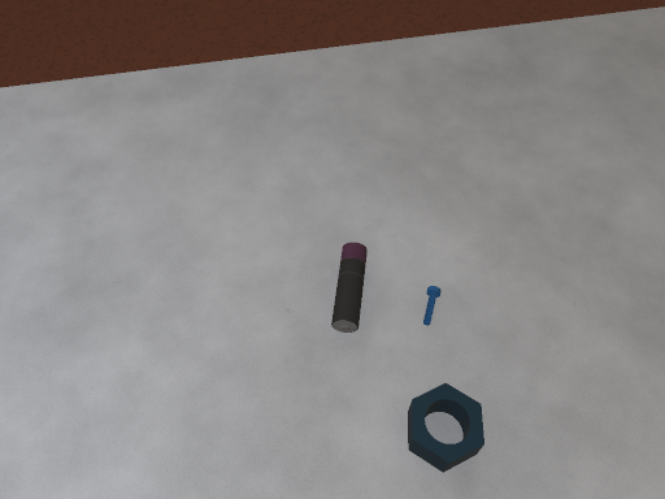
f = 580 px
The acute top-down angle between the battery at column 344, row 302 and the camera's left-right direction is 83°.
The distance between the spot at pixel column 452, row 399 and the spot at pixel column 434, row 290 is 6.6 cm.
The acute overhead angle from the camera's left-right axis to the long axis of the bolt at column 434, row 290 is 73°.
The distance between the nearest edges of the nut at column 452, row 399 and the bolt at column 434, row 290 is 3.8 cm.
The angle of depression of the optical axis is 55°.
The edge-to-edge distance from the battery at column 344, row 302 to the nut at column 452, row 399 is 4.8 cm.
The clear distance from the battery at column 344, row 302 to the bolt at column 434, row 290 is 3.4 cm.
